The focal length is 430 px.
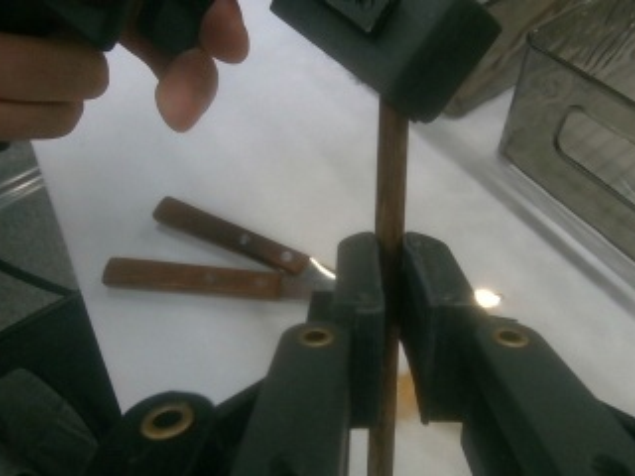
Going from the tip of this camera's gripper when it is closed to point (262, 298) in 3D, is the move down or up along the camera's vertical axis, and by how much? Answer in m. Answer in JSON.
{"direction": "down", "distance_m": 0.024}

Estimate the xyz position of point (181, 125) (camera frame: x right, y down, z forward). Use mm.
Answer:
(-52, -43, 170)

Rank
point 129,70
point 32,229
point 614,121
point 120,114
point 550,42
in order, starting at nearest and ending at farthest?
point 614,121, point 550,42, point 120,114, point 129,70, point 32,229

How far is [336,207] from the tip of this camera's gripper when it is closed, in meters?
0.141

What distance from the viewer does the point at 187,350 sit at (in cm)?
21.6

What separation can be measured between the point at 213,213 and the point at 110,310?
75mm

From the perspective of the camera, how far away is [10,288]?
106.8cm

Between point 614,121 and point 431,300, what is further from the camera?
point 614,121

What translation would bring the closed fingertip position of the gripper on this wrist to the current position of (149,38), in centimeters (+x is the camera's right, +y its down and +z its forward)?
(-8.1, -8.3, 5.8)

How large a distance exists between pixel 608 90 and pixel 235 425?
7.48 inches

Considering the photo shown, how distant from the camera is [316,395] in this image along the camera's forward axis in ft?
0.179

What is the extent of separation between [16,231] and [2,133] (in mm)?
1186

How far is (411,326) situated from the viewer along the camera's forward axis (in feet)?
0.268

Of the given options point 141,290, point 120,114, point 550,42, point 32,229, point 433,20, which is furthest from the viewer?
point 32,229

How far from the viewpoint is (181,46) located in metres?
0.169

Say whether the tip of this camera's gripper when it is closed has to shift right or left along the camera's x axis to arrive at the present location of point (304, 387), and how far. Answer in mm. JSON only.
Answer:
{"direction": "left", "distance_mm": 19}

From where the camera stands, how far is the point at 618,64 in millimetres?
270

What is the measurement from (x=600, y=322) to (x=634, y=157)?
0.355 feet

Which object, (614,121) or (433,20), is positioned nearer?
(433,20)

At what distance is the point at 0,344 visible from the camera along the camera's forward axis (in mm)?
387

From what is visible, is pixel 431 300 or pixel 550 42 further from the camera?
pixel 550 42

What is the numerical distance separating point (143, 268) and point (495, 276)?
0.599ft

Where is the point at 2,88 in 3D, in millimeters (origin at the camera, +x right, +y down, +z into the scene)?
(-104, -50, 151)

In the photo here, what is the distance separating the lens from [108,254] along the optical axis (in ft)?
0.831

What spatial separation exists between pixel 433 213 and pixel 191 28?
0.149 m

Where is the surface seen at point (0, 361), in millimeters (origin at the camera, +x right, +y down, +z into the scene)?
(-259, 102, 373)

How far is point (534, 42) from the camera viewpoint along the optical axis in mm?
189
